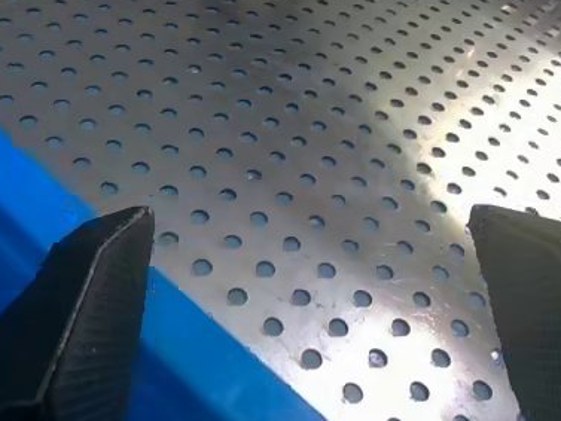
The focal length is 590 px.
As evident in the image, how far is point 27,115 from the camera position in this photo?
21.2 centimetres

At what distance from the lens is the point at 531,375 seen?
86mm

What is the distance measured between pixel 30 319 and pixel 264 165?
0.537 ft

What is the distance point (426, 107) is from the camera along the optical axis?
278mm

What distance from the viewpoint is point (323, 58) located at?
0.283 metres

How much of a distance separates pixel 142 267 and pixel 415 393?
0.120 meters

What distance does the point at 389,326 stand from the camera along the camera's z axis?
19.6 cm

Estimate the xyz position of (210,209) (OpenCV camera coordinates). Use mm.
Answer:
(-25, -1, 207)

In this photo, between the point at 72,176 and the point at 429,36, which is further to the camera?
the point at 429,36

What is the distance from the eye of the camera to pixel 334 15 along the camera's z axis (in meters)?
0.310

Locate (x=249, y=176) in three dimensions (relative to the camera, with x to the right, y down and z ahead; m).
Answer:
(-0.012, -0.013, 0.224)

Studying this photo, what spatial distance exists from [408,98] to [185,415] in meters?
0.209

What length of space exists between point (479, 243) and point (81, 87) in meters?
0.176

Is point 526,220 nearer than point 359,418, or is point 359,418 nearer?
point 526,220

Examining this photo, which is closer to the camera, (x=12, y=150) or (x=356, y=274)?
(x=12, y=150)

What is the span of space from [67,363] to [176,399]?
0.047 m

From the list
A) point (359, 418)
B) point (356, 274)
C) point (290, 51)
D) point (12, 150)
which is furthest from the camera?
point (290, 51)

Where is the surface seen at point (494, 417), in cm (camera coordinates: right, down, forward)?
(6.5, 6.3, 18.4)

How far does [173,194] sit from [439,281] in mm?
100

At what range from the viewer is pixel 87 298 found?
71mm

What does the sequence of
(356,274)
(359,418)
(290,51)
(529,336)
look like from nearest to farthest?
(529,336) → (359,418) → (356,274) → (290,51)

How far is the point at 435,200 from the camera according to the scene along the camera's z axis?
9.44 inches

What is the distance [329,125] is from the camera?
0.250 meters
